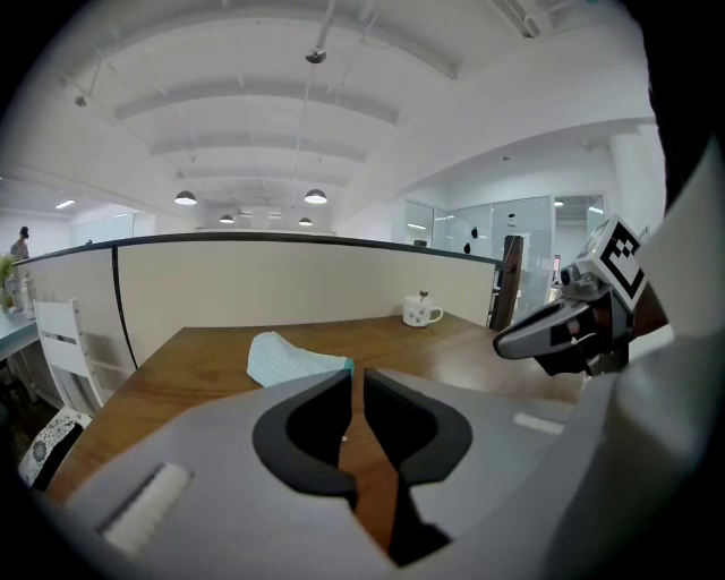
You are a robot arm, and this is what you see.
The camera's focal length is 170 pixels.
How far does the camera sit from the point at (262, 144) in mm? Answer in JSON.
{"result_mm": 2790}
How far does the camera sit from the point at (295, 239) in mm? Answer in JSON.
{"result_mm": 483}
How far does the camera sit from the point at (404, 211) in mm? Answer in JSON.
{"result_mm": 3876}
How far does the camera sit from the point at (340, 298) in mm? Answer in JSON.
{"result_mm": 563}
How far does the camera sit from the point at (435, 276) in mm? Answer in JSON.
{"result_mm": 724}
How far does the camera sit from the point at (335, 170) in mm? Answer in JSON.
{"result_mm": 4136}
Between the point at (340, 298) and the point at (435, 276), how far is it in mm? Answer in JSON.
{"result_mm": 441}
